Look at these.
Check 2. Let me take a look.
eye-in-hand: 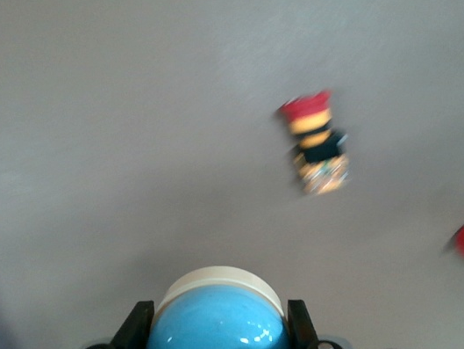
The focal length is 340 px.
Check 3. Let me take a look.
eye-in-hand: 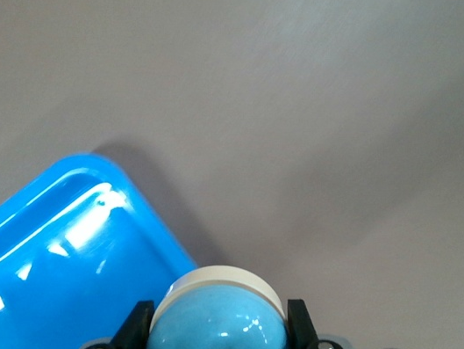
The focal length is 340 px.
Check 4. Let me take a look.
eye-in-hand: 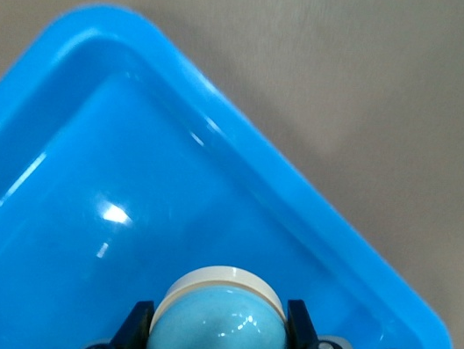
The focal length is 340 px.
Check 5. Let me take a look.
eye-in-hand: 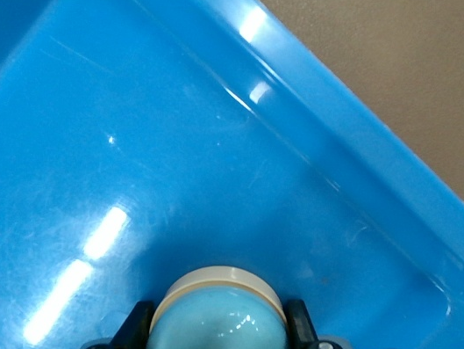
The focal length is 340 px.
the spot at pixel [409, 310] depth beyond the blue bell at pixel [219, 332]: 34 mm
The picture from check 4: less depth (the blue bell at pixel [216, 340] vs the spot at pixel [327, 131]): the blue bell at pixel [216, 340]
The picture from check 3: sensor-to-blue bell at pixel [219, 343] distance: 113 mm
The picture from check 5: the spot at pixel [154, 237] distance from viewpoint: 150 mm
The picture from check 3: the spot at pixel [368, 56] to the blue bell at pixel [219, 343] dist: 241 mm
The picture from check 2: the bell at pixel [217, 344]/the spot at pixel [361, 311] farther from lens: the spot at pixel [361, 311]
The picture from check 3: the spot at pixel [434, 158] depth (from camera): 269 mm
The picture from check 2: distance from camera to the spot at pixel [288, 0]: 279 mm
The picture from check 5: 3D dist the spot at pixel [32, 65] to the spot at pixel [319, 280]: 154 mm
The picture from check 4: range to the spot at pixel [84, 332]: 200 mm
